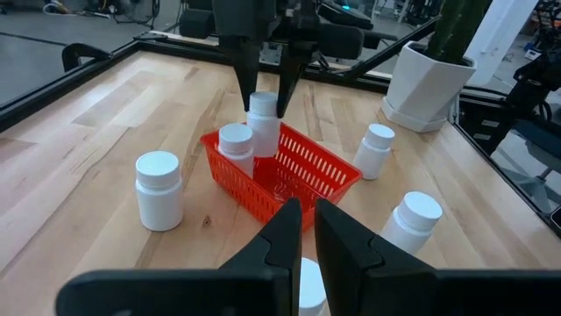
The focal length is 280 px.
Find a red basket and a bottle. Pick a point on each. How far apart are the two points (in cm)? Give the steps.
Red basket: pixel (304, 174), depth ≈ 35.8 cm
Bottle: pixel (159, 176), depth ≈ 23.6 cm
Difference in the image plane ≈ 13.1 cm
Depth difference = 35.8 − 23.6 = 12.2 cm
Total distance = √(difference in the image plane² + depth difference²) = √(13.1² + 12.2²) = 17.9 cm
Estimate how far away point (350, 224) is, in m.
0.08
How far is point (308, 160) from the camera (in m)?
0.35
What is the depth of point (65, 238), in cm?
25.0
